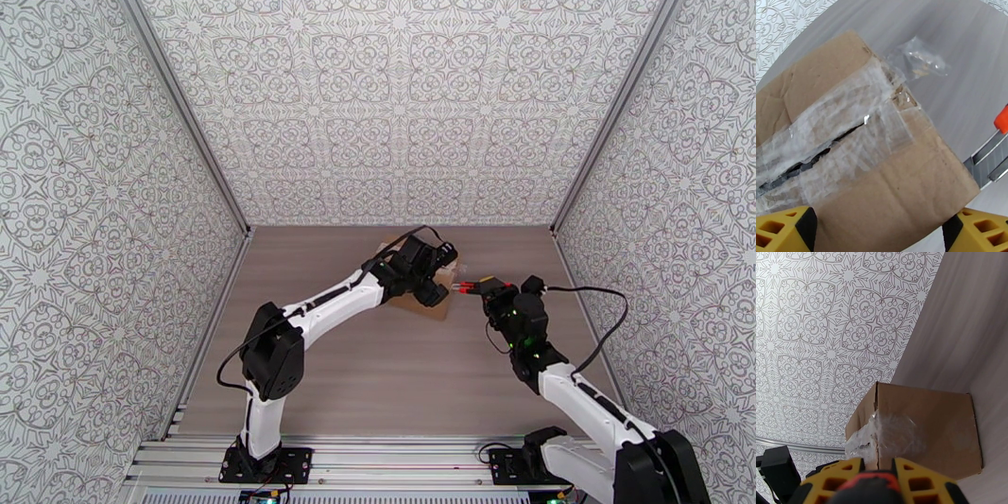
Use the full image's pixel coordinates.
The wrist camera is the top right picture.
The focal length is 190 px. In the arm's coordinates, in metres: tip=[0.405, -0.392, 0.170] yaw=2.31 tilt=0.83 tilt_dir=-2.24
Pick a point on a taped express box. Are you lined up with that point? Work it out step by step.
Taped express box: at (866, 145)
Spot straight below the gripper: (879, 219)
Gap right in the picture ≈ -0.004 m
Gap up in the picture ≈ 0.037 m
Picture right, in the arm's axes = (cos(yaw), sin(yaw)) = (cos(2.31), sin(2.31)) = (-0.674, 0.739)
Picture up, in the arm's axes = (-sin(yaw), cos(yaw)) = (-0.739, -0.674)
Move = gap right · picture right + gap up · picture up = -0.004 · (-0.674, 0.739) + 0.037 · (-0.739, -0.674) = (-0.025, -0.028) m
New position = tip + move = (0.405, -0.392) + (-0.025, -0.028) = (0.380, -0.420) m
Distance to move = √((-0.025)² + (-0.028)²) = 0.038 m
Lined up (within 0.02 m)? 0.038 ≥ 0.02, so no
